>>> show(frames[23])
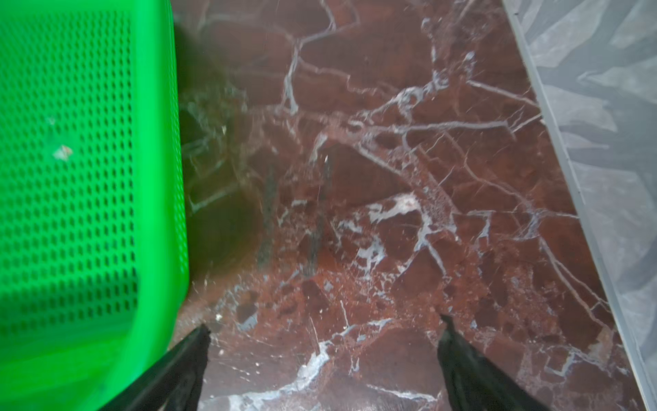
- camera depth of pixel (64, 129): 0.208 metres.
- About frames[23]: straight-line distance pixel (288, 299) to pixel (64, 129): 0.247 metres.
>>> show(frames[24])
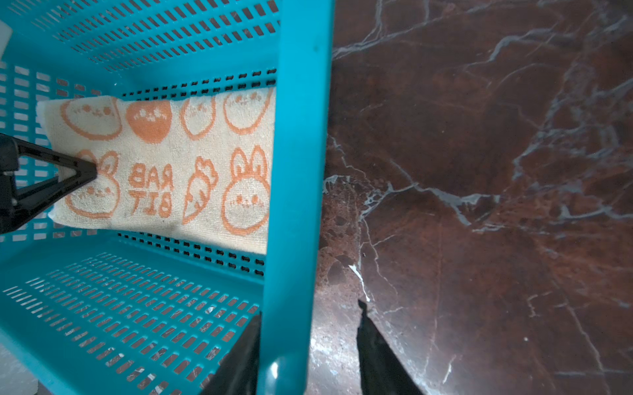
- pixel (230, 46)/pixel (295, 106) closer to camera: Pixel (295, 106).
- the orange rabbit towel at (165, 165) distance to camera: 0.213 metres.
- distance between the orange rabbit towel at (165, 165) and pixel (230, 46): 0.117 metres.
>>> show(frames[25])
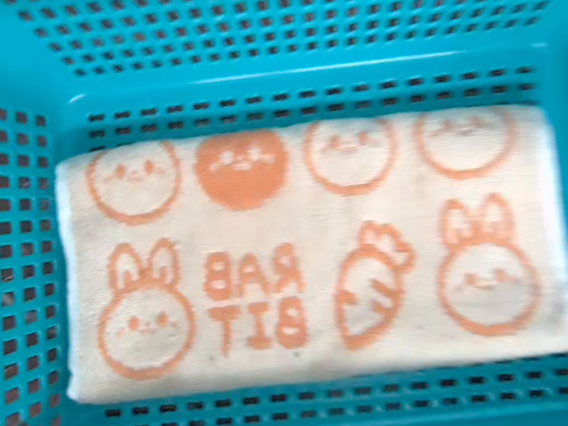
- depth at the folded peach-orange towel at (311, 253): 0.294 metres.
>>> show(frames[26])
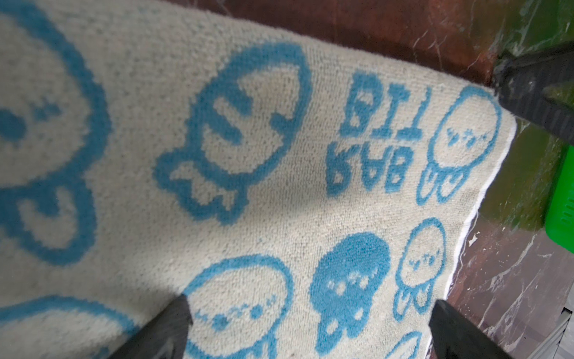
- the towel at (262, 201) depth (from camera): 0.097 metres.
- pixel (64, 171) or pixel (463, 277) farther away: Pixel (463, 277).
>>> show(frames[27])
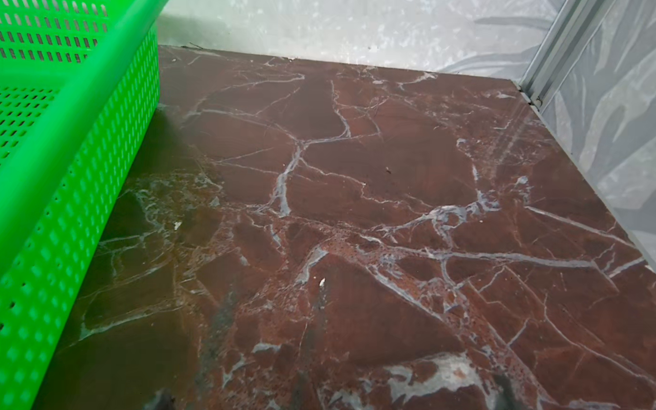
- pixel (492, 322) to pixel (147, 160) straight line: 0.263 metres.
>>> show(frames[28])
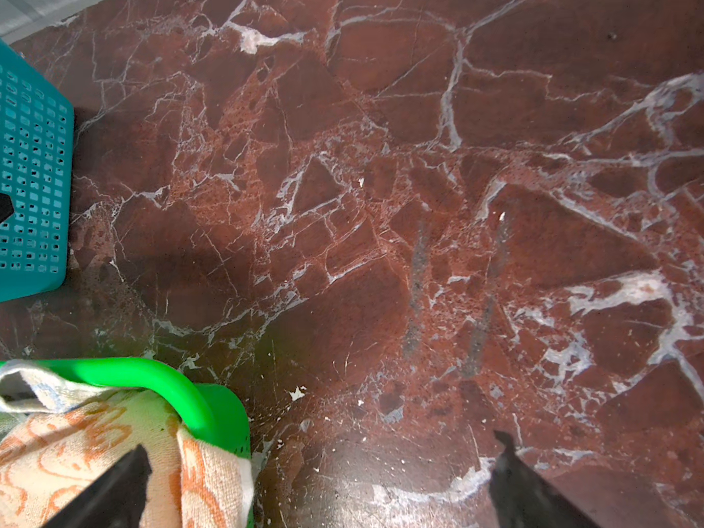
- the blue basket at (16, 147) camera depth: 0.282 metres.
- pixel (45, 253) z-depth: 0.314 metres.
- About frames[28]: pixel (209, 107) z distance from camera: 0.314 metres.
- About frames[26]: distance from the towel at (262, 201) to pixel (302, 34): 0.060 metres.
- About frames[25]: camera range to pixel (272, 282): 0.295 metres.
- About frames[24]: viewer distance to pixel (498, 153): 0.130 metres.
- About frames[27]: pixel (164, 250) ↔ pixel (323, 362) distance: 0.116 metres.
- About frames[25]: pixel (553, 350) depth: 0.281 metres.
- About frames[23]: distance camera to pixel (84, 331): 0.179 metres.
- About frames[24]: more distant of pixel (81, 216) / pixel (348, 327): Pixel (81, 216).
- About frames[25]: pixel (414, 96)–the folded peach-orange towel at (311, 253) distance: 0.102 metres.
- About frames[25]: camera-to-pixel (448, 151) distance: 0.286 metres.
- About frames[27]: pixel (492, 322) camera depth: 0.191 metres.
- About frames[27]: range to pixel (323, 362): 0.165 metres.
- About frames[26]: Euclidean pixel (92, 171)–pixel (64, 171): 0.006 metres.
